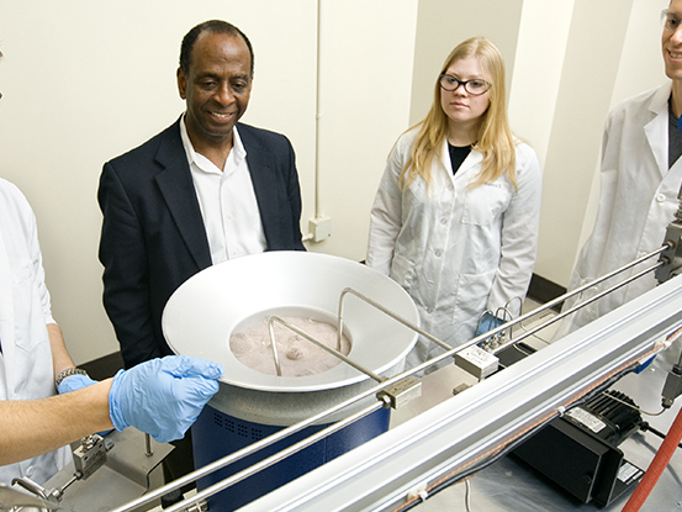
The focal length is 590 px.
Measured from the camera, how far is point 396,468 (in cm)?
59

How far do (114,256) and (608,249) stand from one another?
4.90 feet

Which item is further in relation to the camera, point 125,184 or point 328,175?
point 328,175

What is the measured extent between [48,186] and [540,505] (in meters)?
1.90

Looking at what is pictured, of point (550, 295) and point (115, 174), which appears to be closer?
point (115, 174)

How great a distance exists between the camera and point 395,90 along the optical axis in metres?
3.21

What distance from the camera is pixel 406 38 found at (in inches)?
124

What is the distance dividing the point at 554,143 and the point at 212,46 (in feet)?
7.65

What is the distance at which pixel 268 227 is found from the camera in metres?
1.72

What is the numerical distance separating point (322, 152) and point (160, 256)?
61.4 inches

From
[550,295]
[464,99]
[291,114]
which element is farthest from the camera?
[550,295]

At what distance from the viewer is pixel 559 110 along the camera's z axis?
10.6 feet

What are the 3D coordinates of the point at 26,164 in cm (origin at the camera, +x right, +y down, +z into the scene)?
(-116, -34, 202)

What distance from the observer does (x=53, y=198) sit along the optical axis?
212 centimetres

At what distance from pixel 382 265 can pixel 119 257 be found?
938 millimetres

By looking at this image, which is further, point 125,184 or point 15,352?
point 125,184

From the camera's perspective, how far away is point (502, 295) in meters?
2.04

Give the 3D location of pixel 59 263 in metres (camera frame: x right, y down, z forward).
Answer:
(-1.13, 0.03, 2.22)

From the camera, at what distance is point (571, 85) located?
314 centimetres

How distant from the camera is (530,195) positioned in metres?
1.97

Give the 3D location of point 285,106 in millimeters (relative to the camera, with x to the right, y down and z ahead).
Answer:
(-273, -701, 2762)

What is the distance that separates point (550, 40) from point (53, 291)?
2.58 m

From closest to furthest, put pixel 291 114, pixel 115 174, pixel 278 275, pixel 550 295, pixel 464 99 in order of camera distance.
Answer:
pixel 278 275 < pixel 115 174 < pixel 464 99 < pixel 291 114 < pixel 550 295
